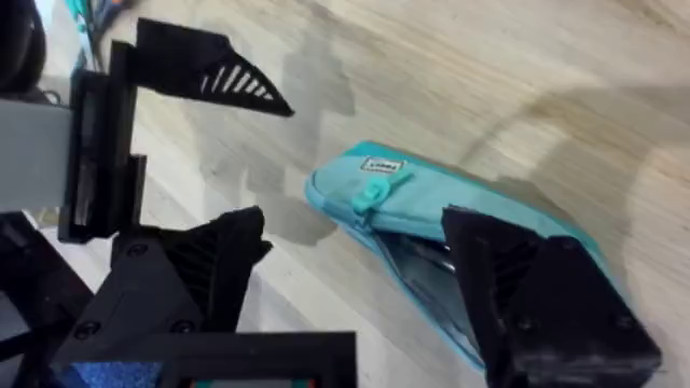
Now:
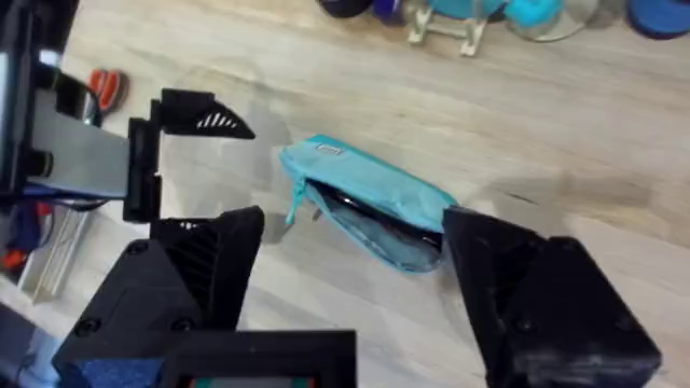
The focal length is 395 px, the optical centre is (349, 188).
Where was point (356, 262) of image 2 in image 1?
[410, 306]
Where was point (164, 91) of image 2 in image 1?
[141, 23]
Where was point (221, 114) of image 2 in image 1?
[241, 70]
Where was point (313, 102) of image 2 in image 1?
[395, 54]
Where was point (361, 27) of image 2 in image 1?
out of view
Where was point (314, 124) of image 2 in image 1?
[390, 90]
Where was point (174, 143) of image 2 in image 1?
hidden
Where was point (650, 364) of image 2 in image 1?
on the gripper
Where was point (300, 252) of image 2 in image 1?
[337, 267]
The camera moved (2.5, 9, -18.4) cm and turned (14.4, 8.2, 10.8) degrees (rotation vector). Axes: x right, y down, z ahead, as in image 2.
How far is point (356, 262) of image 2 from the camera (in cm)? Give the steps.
In image 1: (410, 306)
Lens distortion: small
Corrected for the turn = (410, 306) rotated by (-14.4, -8.2, -10.8) degrees = (390, 412)
Shift in y = 412 - 262 = 150 px
Pixels from centre = 412 - 188 = 224 px
Depth = (focal length · move down - pixels from centre · move ahead) / shift = (395 · 9 - 224 · (-18.4)) / 150 = (3555 - (-4121.6)) / 150 = 7676.6 / 150 = 51.2 cm
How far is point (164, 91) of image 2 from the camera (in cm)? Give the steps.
In image 1: (141, 23)
Lens distortion: small
Corrected for the turn = (141, 23) rotated by (-14.4, -8.2, -10.8) degrees = (58, 168)
Shift in x = 58 - 164 = -106 px
Pixels from centre = 58 - 349 = -291 px
Depth = (focal length · move right - pixels from centre · move ahead) / shift = (395 · 2.5 - (-291) · (-18.4)) / (-106) = (987.5 - 5354.4) / (-106) = -4366.9 / (-106) = 41.2 cm
